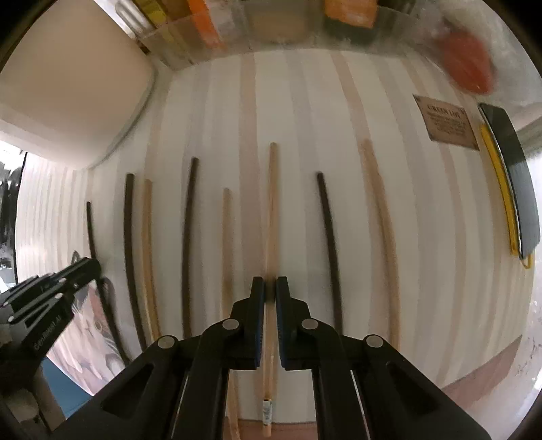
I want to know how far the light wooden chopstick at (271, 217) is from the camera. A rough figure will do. 124 millimetres.
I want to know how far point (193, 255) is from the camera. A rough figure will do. 127 millimetres.
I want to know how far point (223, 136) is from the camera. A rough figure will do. 128 millimetres.
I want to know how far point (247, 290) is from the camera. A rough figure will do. 124 millimetres.
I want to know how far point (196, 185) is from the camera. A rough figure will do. 130 millimetres.
